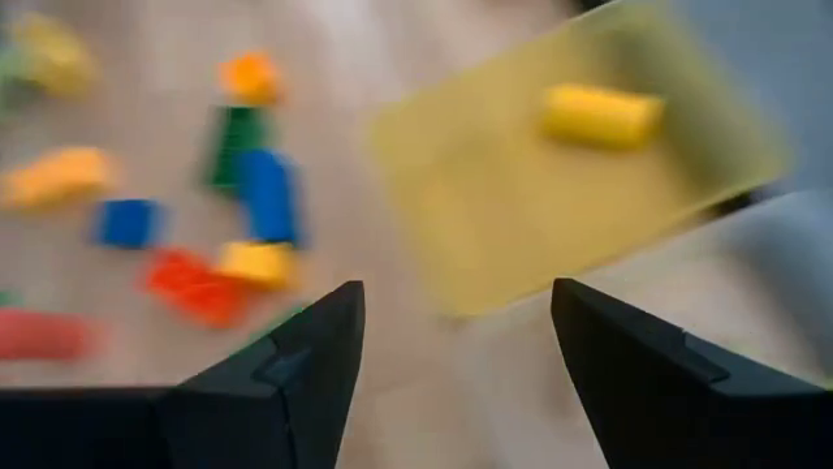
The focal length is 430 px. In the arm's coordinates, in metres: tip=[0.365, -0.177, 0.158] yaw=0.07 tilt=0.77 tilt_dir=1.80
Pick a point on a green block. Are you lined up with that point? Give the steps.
Green block: pixel (241, 137)
Where the gripper would land if lowered straight down: (473, 367)
Error right in the picture ≈ -0.155 m
Error up in the picture ≈ 0.156 m
Picture right, in the arm's axes = (cos(yaw), sin(yaw)) = (cos(0.07), sin(0.07)) = (0.998, 0.070)
Picture up, in the arm's axes = (-sin(yaw), cos(yaw)) = (-0.070, 0.998)
Move = error right * picture right + error up * picture up = -0.155 * (0.998, 0.070) + 0.156 * (-0.070, 0.998) = (-0.166, 0.145) m
New position = tip + move = (0.365, -0.177) + (-0.166, 0.145) = (0.199, -0.032) m
Distance to move = sqrt((-0.166)^2 + 0.145^2) = 0.220 m
Lined up (within 0.02 m)? 0.220 >= 0.02, so no
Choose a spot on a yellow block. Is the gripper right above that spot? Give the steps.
Yellow block: pixel (600, 116)
Where the gripper would land if lowered straight down: (473, 367)
Error right in the picture ≈ 0.087 m
Error up in the picture ≈ 0.145 m
Picture right, in the arm's axes = (cos(yaw), sin(yaw)) = (cos(0.07), sin(0.07)) = (0.998, 0.070)
Picture up, in the arm's axes = (-sin(yaw), cos(yaw)) = (-0.070, 0.998)
Move = error right * picture right + error up * picture up = 0.087 * (0.998, 0.070) + 0.145 * (-0.070, 0.998) = (0.077, 0.151) m
New position = tip + move = (0.365, -0.177) + (0.077, 0.151) = (0.442, -0.026) m
Distance to move = sqrt(0.077^2 + 0.151^2) = 0.169 m
Lined up (within 0.02 m)? 0.169 >= 0.02, so no
